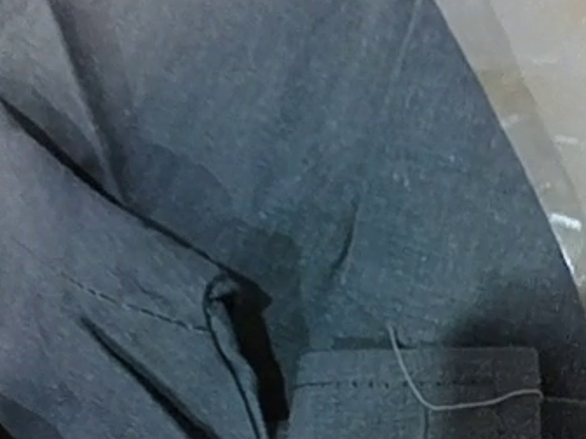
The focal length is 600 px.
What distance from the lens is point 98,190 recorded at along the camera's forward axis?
0.15 meters

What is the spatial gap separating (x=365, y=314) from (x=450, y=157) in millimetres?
37

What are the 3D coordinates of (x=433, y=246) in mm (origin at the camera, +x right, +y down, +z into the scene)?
(28, 5, 115)

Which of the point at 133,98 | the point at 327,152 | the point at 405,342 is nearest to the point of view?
the point at 405,342

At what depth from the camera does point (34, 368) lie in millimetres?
155

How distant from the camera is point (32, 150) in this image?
0.548 ft

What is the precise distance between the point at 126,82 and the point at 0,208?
0.06 m

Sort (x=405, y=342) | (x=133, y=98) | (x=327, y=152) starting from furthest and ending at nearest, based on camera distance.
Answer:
(x=133, y=98), (x=327, y=152), (x=405, y=342)

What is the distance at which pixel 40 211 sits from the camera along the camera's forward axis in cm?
16.2

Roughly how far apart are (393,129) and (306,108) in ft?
0.07

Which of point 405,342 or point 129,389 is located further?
point 129,389

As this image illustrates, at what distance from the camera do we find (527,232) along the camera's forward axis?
10.9 cm

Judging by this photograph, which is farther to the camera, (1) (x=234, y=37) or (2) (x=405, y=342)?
(1) (x=234, y=37)

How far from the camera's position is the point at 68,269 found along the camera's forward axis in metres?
0.15

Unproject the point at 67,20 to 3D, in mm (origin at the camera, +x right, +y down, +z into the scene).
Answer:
(-73, -64, 175)

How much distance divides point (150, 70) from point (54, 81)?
37mm

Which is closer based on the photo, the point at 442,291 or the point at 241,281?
the point at 442,291

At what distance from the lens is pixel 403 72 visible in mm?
128

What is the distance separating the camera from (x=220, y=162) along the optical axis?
142 millimetres

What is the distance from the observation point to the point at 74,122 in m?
0.16

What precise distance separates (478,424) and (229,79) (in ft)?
0.33

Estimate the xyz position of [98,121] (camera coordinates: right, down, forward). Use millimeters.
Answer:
(-55, -28, 160)

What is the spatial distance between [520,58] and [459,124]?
21mm
